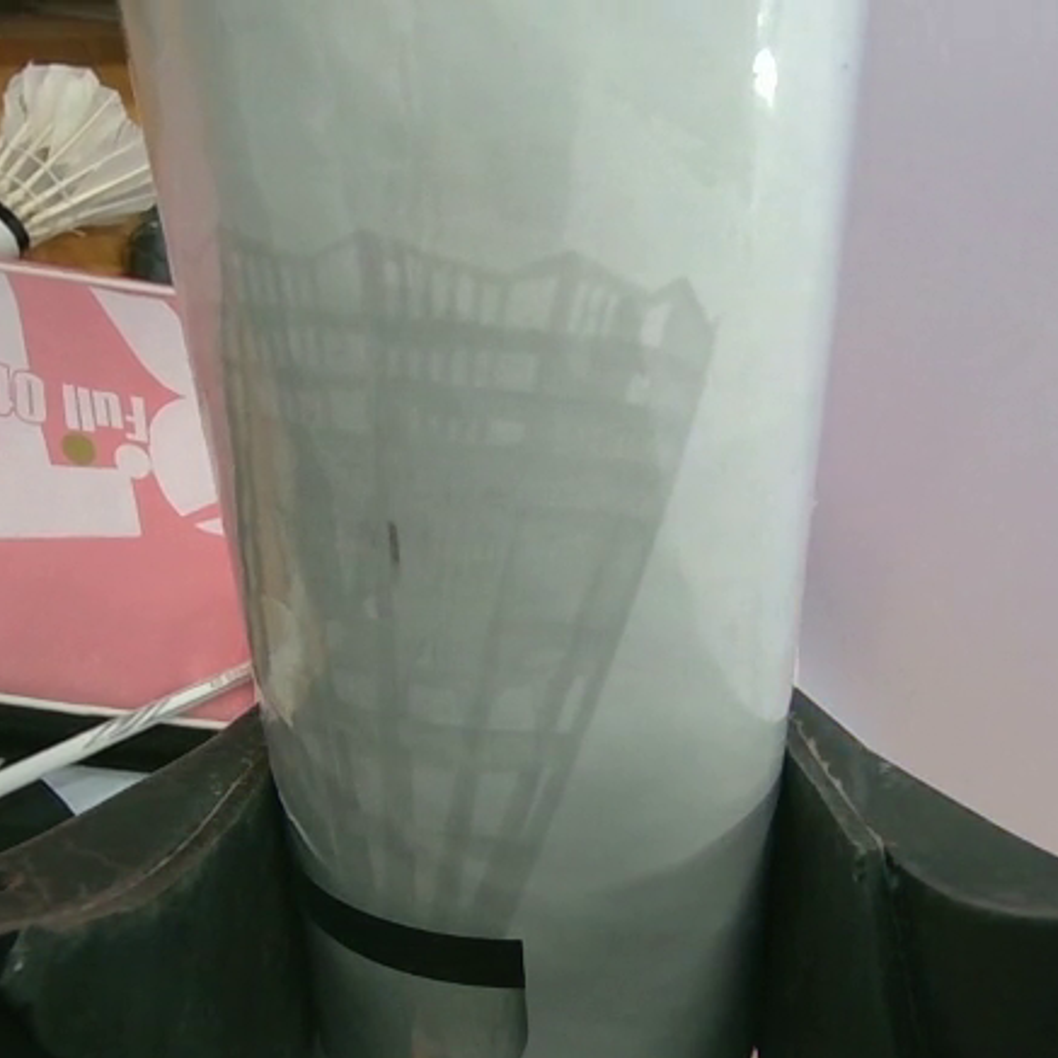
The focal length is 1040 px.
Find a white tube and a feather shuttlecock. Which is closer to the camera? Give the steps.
White tube: at (499, 192), depth ~ 6.4 cm
Feather shuttlecock: at (66, 182), depth ~ 39.3 cm
Depths: 6.4 < 39.3
Answer: white tube
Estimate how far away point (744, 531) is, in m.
0.081
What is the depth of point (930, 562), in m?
0.615
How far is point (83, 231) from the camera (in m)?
0.422
